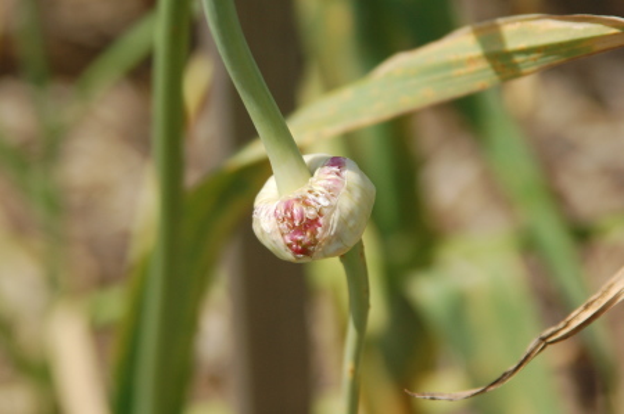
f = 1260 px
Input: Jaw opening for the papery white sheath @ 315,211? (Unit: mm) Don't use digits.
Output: Thirty millimetres
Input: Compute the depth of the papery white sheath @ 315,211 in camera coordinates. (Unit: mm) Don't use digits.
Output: Three hundred three millimetres
